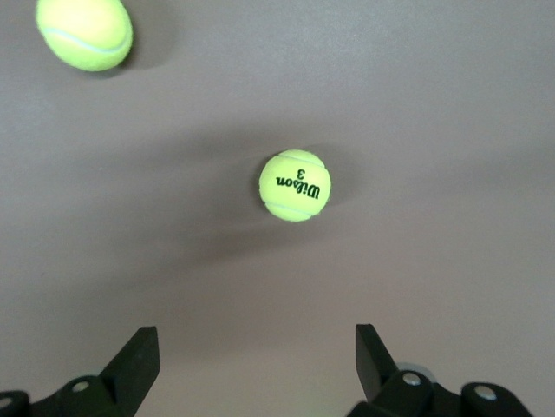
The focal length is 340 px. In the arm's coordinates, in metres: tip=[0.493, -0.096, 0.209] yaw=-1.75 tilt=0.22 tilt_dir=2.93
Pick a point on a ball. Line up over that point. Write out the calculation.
Ball: at (296, 182)
Going straight down, the gripper lands at: (267, 213)
Offset right in the picture ≈ 0.027 m
Offset up in the picture ≈ 0.035 m
Picture right, in the arm's axes = (cos(yaw), sin(yaw)) = (cos(-1.75), sin(-1.75)) = (-0.178, -0.984)
Picture up, in the arm's axes = (-sin(yaw), cos(yaw)) = (0.984, -0.178)
Move = offset right × picture right + offset up × picture up = 0.027 × (-0.178, -0.984) + 0.035 × (0.984, -0.178) = (0.030, -0.033) m
Target = tip + move = (0.493, -0.096) + (0.030, -0.033) = (0.523, -0.129) m
Length of the move = √(0.030² + (-0.033)²) = 0.045 m
Lined up before moving (within 0.02 m)? 0.045 ≥ 0.02, so no
